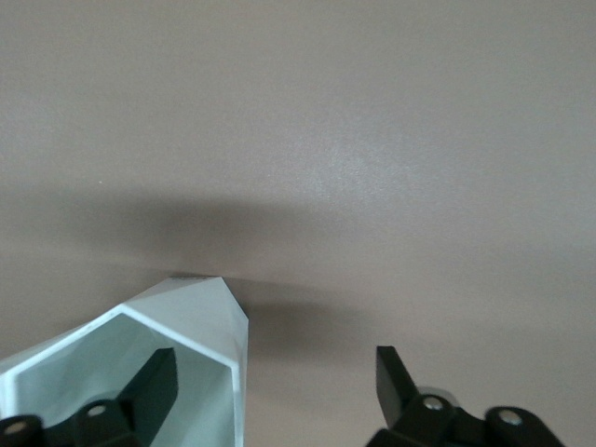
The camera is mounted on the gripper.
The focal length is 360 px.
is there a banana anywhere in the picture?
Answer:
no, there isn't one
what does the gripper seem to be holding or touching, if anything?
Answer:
doesn't look like it's gripping anything, but one finger overlaps the open white angular object
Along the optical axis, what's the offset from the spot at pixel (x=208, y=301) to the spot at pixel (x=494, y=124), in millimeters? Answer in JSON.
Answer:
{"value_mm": 30}
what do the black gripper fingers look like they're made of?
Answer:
they look like black plastic with metal screws in them.
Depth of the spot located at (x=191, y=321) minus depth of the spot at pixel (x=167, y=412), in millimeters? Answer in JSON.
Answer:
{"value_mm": 24}
